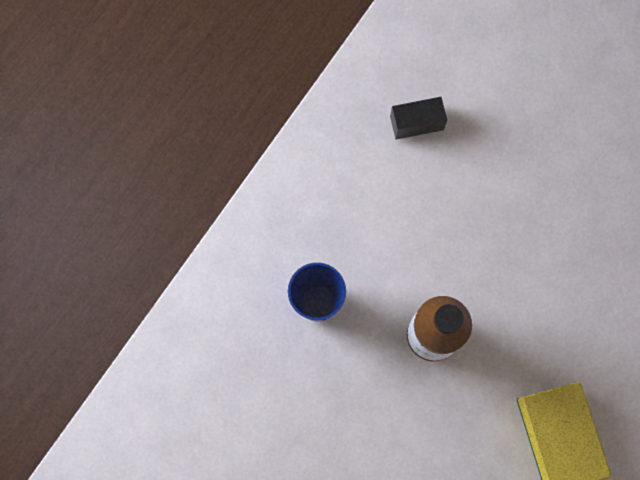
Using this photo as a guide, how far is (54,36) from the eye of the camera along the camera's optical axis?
6.031ft

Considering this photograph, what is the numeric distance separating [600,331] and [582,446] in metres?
0.15

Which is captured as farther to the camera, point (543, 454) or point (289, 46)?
point (289, 46)

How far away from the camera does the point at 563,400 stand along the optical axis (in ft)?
3.19

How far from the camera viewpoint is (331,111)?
1094 millimetres

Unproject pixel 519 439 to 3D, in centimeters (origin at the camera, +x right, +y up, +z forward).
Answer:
(23.7, -23.7, 99.4)

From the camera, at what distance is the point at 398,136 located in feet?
3.52

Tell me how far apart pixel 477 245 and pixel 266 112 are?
85.1cm

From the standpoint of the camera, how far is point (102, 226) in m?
1.74

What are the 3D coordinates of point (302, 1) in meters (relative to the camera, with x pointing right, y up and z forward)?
(-0.039, 0.527, 1.850)

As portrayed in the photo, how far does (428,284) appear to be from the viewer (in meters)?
1.04

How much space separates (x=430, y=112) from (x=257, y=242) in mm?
273

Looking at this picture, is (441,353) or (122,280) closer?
(441,353)

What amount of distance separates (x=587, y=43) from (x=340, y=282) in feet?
1.57

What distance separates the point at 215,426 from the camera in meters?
1.00

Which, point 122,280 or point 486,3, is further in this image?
point 122,280

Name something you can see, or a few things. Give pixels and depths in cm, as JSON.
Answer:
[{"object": "sponge", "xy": [563, 434], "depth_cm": 96.4}, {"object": "bottle", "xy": [439, 328], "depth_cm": 87.8}]

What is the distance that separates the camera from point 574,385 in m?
0.98
